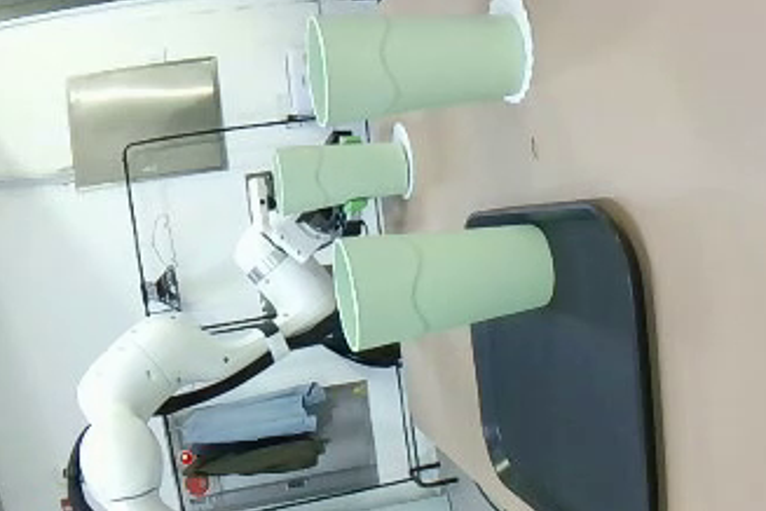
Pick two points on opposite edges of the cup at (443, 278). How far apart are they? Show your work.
Actual size: about 7.0 cm
Edges: (434, 234), (454, 325)
Apparent size = sqrt((454 - 434)^2 + (325 - 234)^2) = 93 px
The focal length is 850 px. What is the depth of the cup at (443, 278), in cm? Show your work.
Distance from the camera = focal length * actual size / apparent size = 850 * 7.0 / 93 = 64.0 cm
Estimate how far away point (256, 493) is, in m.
4.483
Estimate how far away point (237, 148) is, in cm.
417.9
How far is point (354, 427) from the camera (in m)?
4.582
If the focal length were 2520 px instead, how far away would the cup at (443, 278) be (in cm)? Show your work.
Distance from the camera = focal length * actual size / apparent size = 2520 * 7.0 / 93 = 189.7 cm
